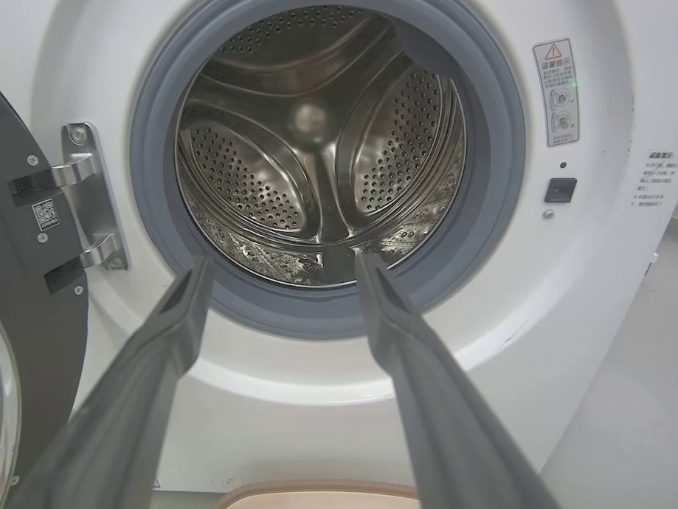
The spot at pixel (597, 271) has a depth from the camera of 14.3 in.
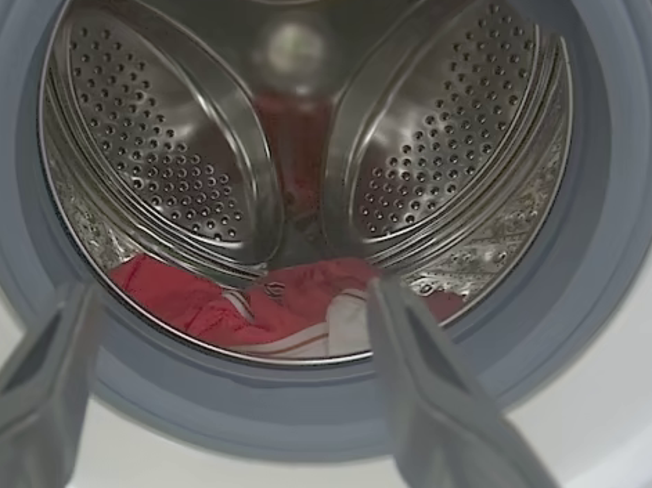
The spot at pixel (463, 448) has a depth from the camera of 3.0 in.
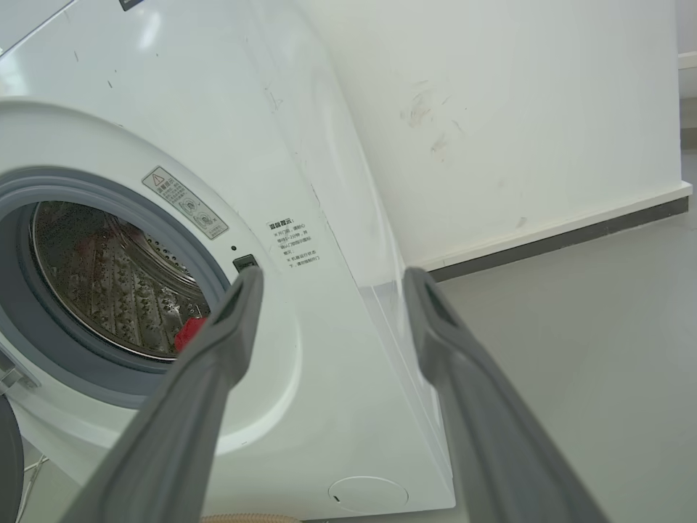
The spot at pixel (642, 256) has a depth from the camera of 33.0 in.
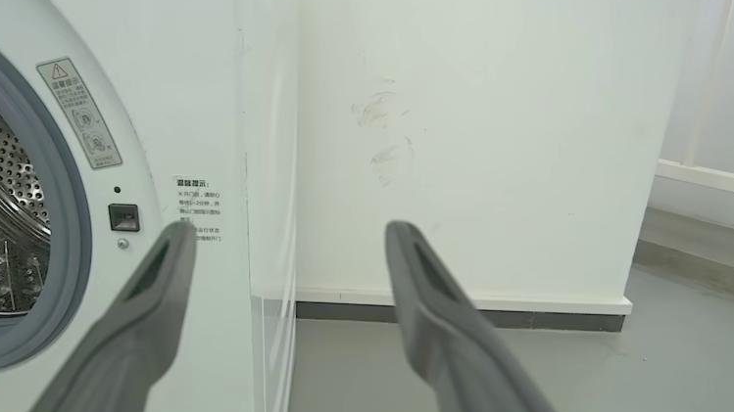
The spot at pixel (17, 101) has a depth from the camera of 12.1 in.
